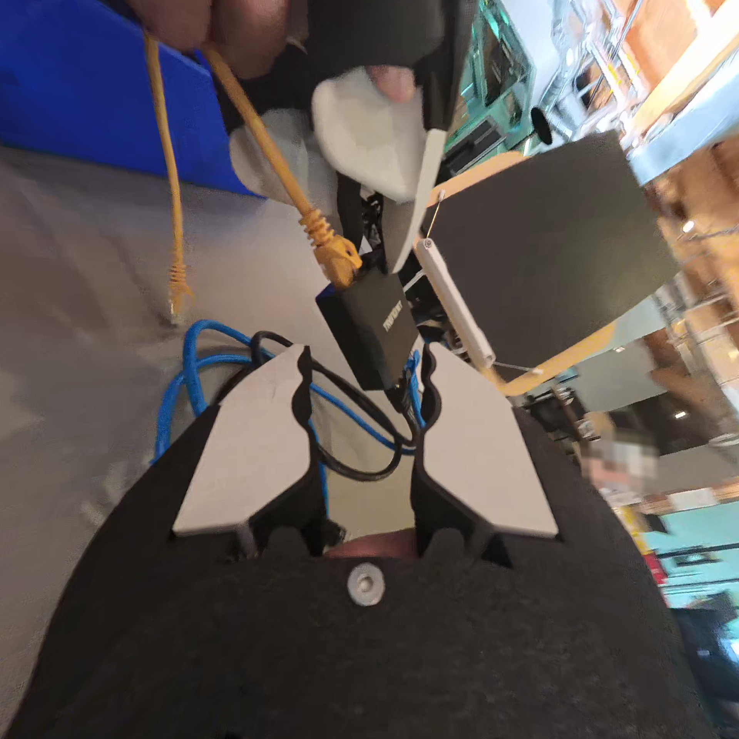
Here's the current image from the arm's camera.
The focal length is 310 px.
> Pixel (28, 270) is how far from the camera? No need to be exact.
About 0.16 meters from the camera.
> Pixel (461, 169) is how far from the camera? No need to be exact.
About 1.68 meters from the camera.
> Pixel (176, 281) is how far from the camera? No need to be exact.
About 0.20 meters from the camera.
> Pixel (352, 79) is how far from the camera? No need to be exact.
About 0.10 meters from the camera.
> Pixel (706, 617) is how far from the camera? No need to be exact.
About 1.82 meters from the camera.
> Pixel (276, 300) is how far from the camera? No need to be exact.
About 0.32 meters from the camera.
